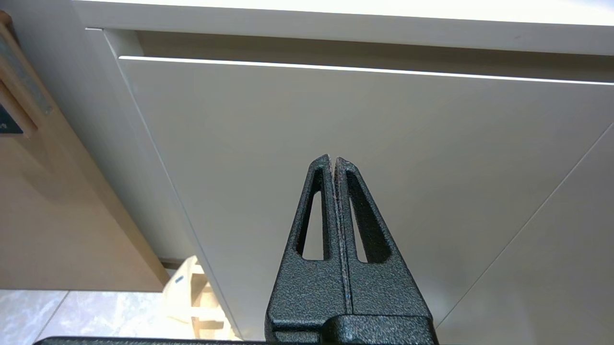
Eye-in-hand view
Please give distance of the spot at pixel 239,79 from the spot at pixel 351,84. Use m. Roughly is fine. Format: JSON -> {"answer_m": 0.08}
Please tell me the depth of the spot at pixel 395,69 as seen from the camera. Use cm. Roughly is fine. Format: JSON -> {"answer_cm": 21}
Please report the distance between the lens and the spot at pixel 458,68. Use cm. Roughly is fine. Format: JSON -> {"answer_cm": 21}
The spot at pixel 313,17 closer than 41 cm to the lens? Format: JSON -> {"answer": true}
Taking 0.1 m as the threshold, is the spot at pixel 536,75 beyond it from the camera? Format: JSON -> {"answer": true}
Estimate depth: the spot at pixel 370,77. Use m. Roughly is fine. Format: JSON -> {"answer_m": 0.21}
